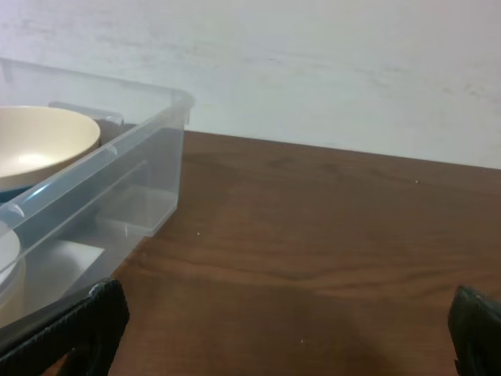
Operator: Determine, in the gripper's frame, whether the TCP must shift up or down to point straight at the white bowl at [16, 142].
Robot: In the gripper's frame, the vertical direction toward the white bowl at [16, 142] is down.
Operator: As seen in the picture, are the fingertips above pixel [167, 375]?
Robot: Yes.
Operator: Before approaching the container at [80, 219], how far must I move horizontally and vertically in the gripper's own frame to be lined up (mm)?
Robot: To center the container at [80, 219] on the tool axis, the gripper moves 146 millimetres left and 51 millimetres down.
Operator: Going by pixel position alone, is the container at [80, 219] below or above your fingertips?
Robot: In the picture, the container at [80, 219] is above the fingertips.
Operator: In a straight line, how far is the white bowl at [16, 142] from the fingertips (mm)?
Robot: The Euclidean distance from the gripper fingertips to the white bowl at [16, 142] is 422 millimetres.
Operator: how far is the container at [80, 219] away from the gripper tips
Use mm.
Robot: The straight-line distance between the gripper tips and the container at [80, 219] is 206 millimetres.
